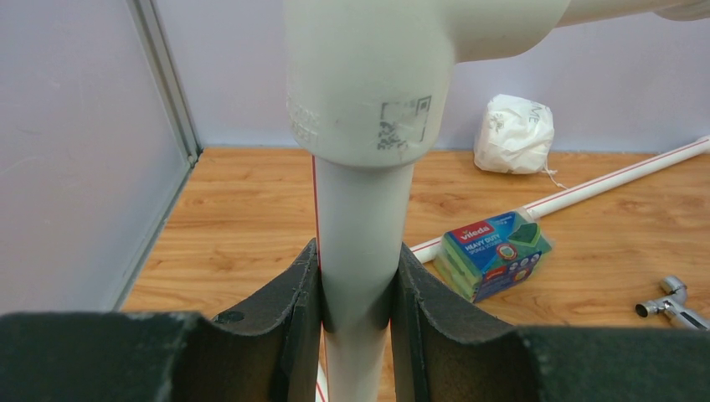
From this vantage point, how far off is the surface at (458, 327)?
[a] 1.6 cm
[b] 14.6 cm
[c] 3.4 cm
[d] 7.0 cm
d
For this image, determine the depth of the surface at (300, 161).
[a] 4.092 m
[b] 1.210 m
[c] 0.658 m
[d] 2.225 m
c
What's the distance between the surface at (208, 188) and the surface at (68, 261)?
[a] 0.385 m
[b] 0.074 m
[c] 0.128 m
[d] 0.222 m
d
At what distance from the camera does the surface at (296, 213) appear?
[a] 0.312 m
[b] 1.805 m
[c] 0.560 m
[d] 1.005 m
c
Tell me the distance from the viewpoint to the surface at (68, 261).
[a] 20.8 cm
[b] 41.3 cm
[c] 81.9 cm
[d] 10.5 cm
b
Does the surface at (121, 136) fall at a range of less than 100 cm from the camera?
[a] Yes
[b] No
a
